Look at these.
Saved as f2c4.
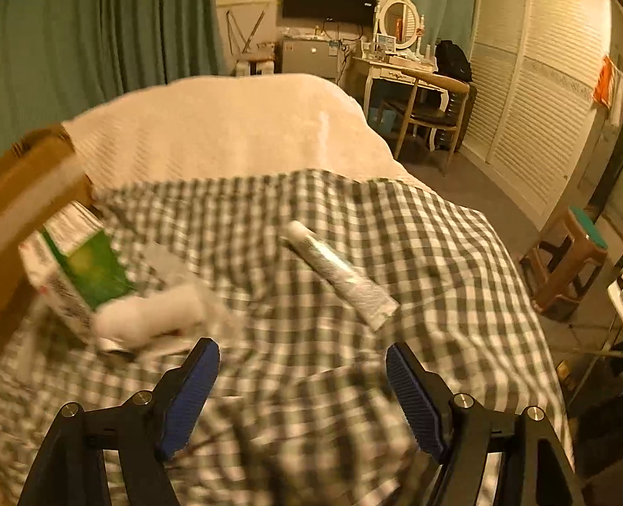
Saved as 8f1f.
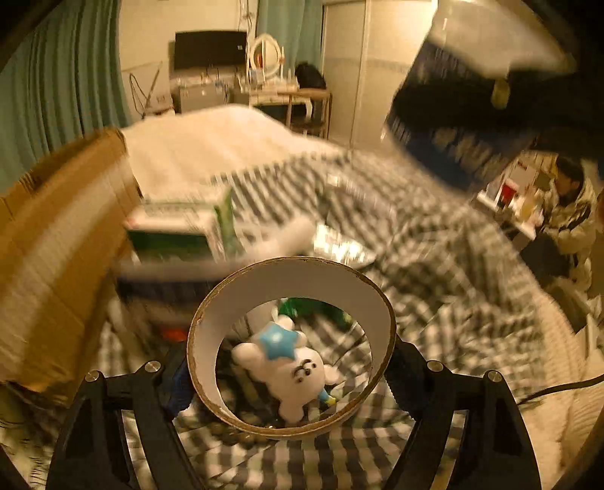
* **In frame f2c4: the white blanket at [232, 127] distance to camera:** 0.435 metres
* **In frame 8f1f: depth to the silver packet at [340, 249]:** 0.253 metres
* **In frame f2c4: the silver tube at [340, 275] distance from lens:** 0.226 metres
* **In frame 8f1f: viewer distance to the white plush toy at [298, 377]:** 0.134 metres
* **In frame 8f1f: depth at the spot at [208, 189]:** 0.192 metres
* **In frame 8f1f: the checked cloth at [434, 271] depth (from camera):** 0.205 metres
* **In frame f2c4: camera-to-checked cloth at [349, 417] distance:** 0.146 metres
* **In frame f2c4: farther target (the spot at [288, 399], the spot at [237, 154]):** the spot at [237, 154]
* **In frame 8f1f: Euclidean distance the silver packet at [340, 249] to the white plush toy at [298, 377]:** 0.154 metres
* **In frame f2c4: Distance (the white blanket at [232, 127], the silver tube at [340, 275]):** 0.356 metres
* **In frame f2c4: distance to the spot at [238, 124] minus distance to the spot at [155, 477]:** 0.405 metres
